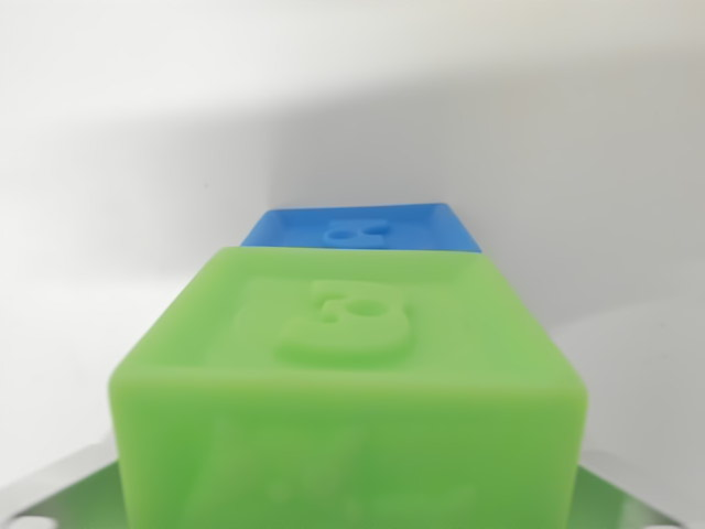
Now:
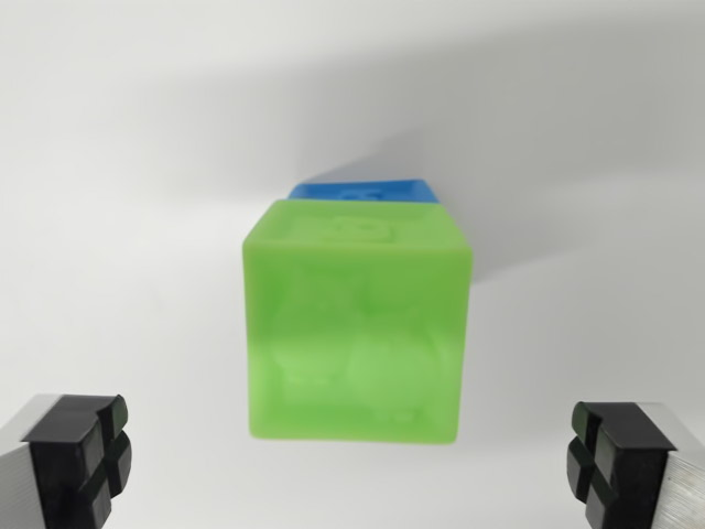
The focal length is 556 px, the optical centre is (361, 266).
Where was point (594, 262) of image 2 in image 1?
[683, 318]
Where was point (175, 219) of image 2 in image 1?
[98, 259]
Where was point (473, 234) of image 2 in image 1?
[515, 279]
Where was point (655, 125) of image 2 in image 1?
out of view
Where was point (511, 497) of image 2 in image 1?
out of view
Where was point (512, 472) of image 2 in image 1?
out of view
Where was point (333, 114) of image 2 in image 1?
[318, 111]
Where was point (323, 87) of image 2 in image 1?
[303, 72]
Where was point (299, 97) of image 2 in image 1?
[269, 87]
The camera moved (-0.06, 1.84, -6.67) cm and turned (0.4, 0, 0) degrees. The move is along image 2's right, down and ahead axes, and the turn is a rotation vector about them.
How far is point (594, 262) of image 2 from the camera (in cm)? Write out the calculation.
Match in image 1: (683, 318)
Lens distortion: small
With the camera's turn undone = (683, 318) rotated by (-0.4, 0, 0) degrees = (683, 322)
Shift in x = 683 − 594 = 89 px
Pixels from centre = 683 − 361 = 322 px
Depth = (focal length × move right − pixels from centre × move ahead) / shift = (556 × (-0.06) − 322 × (-6.67)) / 89 = (-33.36 − (-2147.74)) / 89 = 2114.38 / 89 = 23.8 cm
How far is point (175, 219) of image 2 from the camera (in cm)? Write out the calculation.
Match in image 1: (98, 259)
Lens distortion: small
With the camera's turn undone = (98, 259) rotated by (-0.4, 0, 0) degrees = (98, 263)
Shift in x = 98 − 175 = -77 px
Pixels from centre = 98 − 361 = -263 px
Depth = (focal length × move right − pixels from centre × move ahead) / shift = (556 × (-0.06) − (-263) × (-6.67)) / (-77) = (-33.36 − 1754.21) / (-77) = -1787.57 / (-77) = 23.2 cm
